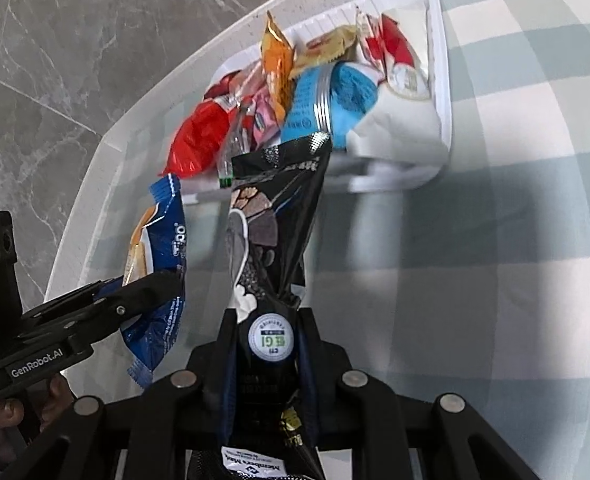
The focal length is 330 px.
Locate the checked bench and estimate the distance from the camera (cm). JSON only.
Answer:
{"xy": [530, 238], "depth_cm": 12.6}

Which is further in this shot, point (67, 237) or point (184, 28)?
point (67, 237)

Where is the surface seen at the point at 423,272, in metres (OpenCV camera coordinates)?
(0.067, 0.017, 0.157)

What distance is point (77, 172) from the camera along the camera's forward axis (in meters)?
0.543

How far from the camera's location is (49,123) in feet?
1.596

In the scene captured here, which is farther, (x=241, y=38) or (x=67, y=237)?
(x=67, y=237)

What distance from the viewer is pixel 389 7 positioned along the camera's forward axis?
0.216 m

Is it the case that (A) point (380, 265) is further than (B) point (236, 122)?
No

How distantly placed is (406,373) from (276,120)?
0.203 m

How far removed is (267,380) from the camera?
0.098m

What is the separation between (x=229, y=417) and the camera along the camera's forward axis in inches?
2.89

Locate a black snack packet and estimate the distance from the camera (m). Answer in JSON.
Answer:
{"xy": [271, 238], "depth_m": 0.115}

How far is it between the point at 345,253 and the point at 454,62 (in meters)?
0.155

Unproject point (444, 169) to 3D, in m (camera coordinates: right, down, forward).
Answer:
(0.086, -0.039, 0.167)

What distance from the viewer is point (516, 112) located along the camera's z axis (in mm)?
145

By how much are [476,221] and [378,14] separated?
205 millimetres

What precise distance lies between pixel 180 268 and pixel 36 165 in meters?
0.547

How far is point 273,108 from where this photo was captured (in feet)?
0.802

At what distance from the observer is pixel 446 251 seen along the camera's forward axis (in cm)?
15.3
